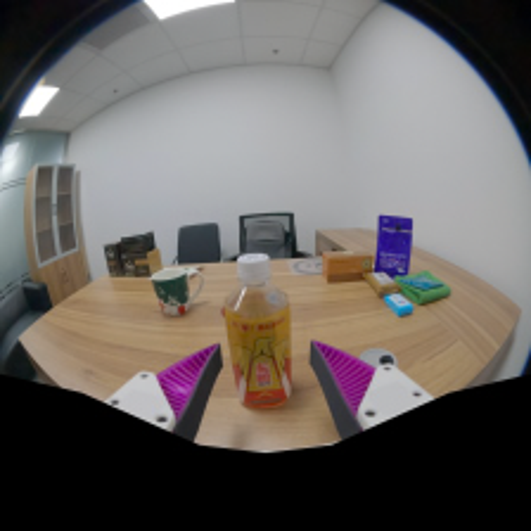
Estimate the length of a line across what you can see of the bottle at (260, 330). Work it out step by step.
Real size ≈ 6.0 cm
Edges: (227, 335), (290, 326)
Apparent size = √((290 − 227)² + (335 − 326)²) = 64 px
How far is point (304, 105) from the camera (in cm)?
154.8
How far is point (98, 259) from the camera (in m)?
1.905
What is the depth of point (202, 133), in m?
1.609
